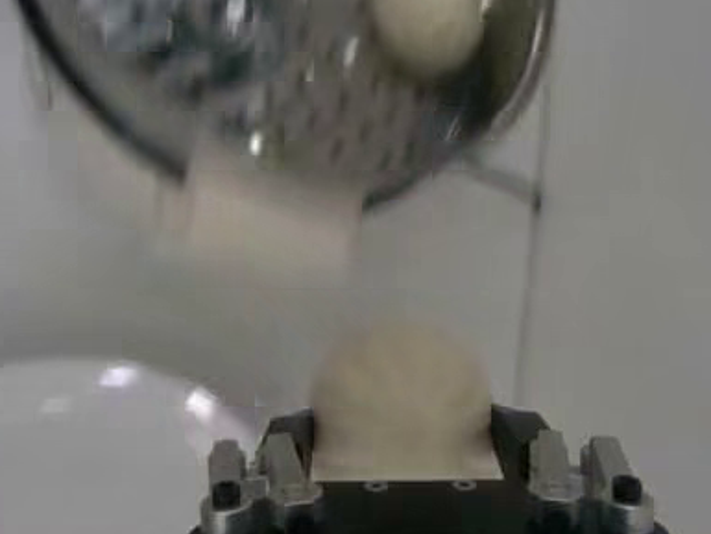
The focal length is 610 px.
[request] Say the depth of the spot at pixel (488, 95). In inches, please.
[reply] Close to 14.9 inches.
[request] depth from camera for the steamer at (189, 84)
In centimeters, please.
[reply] I'd say 32.9 centimeters.
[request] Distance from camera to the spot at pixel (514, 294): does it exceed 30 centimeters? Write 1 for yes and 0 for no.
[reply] 1
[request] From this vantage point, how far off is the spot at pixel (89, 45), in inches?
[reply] Roughly 11.9 inches.
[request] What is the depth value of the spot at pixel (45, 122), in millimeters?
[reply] Looks like 435 millimeters.
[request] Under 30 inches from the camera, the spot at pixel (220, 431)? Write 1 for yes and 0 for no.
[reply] 1
